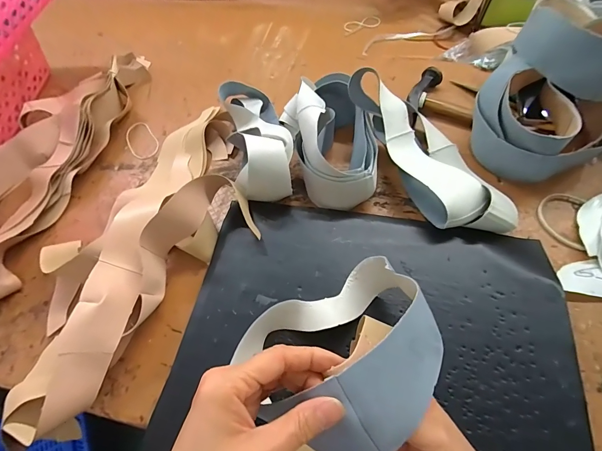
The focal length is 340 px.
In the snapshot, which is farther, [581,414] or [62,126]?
[62,126]

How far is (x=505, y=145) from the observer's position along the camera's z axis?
0.447 meters

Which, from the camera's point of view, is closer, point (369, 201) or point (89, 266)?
point (89, 266)

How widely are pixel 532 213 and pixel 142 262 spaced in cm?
50.7

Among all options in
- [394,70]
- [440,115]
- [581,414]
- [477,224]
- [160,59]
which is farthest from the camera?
[160,59]

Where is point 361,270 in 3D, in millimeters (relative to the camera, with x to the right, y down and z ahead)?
(71, 53, 391)

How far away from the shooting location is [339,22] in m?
0.773

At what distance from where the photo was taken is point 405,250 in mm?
421

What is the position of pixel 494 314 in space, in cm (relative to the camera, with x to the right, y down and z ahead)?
(21.4, 9.9, 37.3)

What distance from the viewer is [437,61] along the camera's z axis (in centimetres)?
65.0

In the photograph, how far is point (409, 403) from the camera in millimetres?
230

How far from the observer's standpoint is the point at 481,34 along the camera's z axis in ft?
2.066

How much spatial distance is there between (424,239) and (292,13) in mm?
661

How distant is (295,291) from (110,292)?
0.205 metres

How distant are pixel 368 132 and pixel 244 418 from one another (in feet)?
1.291

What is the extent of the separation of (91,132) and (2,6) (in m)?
0.210

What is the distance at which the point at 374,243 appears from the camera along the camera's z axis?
1.409 ft

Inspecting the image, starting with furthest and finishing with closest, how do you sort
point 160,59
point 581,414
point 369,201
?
point 160,59
point 369,201
point 581,414

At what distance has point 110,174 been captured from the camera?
0.544m

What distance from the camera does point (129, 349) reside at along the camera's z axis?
0.399 m

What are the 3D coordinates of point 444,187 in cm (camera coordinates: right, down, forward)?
(18.1, -4.8, 42.3)

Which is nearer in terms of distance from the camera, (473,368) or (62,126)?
(473,368)

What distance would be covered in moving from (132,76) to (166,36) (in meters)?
0.155
